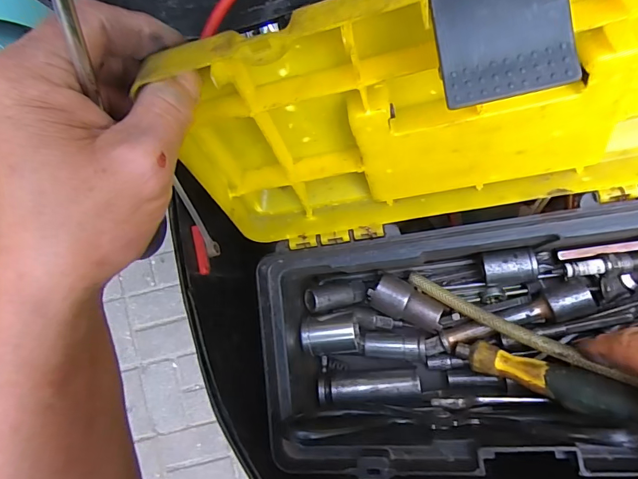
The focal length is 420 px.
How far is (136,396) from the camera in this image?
45.37 inches

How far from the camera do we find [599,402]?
0.252 m

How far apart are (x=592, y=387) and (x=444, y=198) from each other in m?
0.142

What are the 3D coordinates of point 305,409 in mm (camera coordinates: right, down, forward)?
(-10, 123, 305)

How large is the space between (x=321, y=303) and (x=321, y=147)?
0.413 feet

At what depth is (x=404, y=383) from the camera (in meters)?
0.316

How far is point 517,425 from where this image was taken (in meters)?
0.251

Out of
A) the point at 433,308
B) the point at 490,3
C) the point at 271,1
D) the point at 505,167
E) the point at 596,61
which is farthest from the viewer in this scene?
the point at 433,308

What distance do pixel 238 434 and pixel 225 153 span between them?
171 mm

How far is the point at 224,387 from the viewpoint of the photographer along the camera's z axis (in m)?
0.259

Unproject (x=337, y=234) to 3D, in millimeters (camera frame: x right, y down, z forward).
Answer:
(12, -4, 277)

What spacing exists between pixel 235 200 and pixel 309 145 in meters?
0.060

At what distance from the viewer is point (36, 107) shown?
0.142 m

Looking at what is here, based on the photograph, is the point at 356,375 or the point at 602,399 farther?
the point at 356,375

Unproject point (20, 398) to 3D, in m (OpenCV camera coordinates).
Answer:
(-0.117, 0.062, 0.161)

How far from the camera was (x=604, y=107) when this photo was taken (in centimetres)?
20.6

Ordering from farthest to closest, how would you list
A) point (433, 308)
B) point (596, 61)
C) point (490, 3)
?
point (433, 308)
point (596, 61)
point (490, 3)

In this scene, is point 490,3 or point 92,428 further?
point 92,428

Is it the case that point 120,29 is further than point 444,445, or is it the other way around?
point 444,445

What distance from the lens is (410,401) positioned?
1.019 ft

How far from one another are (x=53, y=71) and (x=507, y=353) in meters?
0.302

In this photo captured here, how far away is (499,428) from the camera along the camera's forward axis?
255mm

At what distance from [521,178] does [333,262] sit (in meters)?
0.129
